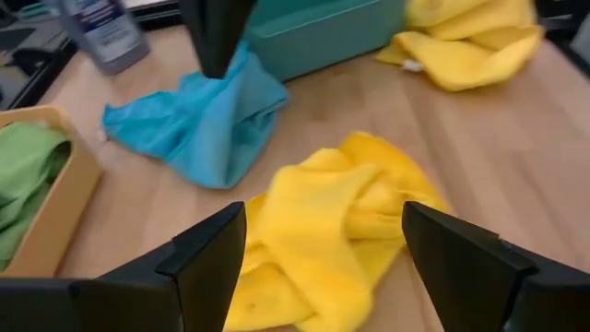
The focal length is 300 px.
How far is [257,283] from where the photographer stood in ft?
0.71

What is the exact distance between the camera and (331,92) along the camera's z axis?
37.6cm

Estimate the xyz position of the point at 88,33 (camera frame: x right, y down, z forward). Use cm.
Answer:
(-31.5, -20.4, 44.4)

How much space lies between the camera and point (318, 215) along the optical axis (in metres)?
0.20

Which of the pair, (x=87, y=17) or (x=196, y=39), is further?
(x=87, y=17)

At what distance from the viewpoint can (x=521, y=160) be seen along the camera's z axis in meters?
0.27

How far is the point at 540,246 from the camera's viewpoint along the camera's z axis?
226mm

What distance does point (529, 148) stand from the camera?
0.921 ft

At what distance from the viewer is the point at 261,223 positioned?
9.16 inches

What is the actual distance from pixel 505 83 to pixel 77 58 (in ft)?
2.28

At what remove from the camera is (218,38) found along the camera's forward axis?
17.0 centimetres

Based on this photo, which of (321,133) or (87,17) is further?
(87,17)

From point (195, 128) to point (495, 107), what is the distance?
318mm

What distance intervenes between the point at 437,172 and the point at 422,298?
4.62 inches

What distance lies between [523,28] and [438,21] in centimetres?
9.0

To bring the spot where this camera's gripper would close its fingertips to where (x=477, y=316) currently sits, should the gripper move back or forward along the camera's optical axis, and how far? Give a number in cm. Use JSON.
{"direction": "back", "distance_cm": 4.0}

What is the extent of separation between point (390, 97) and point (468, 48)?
119 mm

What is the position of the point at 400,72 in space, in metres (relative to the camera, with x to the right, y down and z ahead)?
(0.131, -0.123, 0.378)

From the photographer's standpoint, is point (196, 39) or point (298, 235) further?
point (298, 235)

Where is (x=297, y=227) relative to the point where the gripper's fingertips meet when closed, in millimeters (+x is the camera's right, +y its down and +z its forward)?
(-10, 21, 98)

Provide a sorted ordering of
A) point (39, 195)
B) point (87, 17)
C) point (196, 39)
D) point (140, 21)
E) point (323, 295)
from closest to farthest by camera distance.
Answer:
point (196, 39)
point (323, 295)
point (39, 195)
point (87, 17)
point (140, 21)

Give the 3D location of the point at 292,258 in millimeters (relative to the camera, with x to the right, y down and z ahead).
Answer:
(-3, 63, 212)

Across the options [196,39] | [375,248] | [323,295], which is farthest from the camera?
[375,248]

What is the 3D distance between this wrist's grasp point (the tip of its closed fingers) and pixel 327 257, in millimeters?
98

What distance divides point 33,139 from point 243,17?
0.870ft

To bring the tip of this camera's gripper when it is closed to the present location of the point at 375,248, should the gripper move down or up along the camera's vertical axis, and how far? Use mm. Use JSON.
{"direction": "down", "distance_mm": 39}

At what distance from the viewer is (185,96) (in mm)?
320
